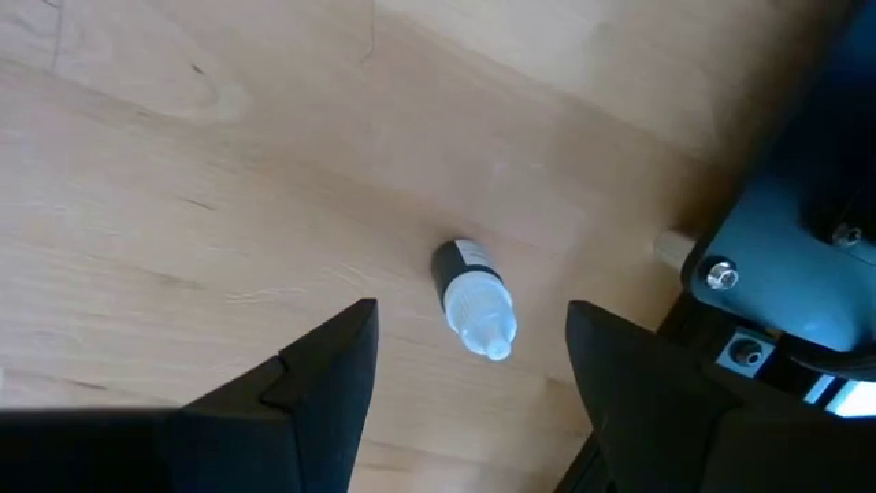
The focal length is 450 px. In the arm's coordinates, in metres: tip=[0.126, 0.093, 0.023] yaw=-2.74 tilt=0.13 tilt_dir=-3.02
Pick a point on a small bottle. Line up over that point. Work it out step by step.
Small bottle: pixel (472, 297)
Spot straight below the gripper: (478, 316)
Gap right in the picture ≈ 0.000 m
Gap up in the picture ≈ 0.002 m
Picture right, in the arm's axes = (cos(yaw), sin(yaw)) = (cos(-2.74), sin(-2.74)) = (-0.920, -0.391)
Picture up, in the arm's axes = (-sin(yaw), cos(yaw)) = (0.391, -0.920)
Move = gap right * picture right + gap up * picture up = 0.000 * (-0.920, -0.391) + 0.002 * (0.391, -0.920) = (0.001, -0.002) m
Goal = tip + move = (0.126, 0.093) + (0.001, -0.002) = (0.127, 0.091) m
Distance to move = sqrt(0.001^2 + (-0.002)^2) = 0.002 m
Lined up before the move (within 0.02 m)? 0.002 < 0.02, so yes
